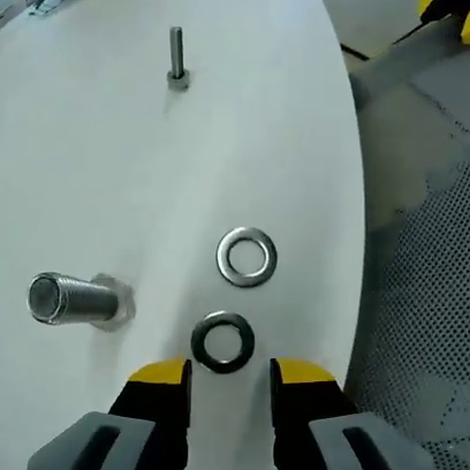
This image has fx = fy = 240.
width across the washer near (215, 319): 3.5 centimetres.
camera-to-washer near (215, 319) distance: 13.5 centimetres.
